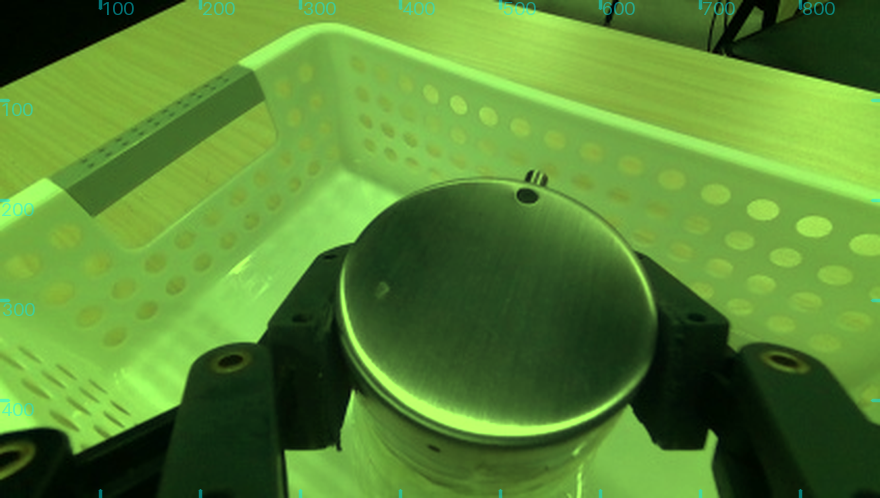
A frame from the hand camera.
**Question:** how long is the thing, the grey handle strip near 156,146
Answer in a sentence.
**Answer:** Tip to tip, the grey handle strip near 156,146 measures about 78mm.

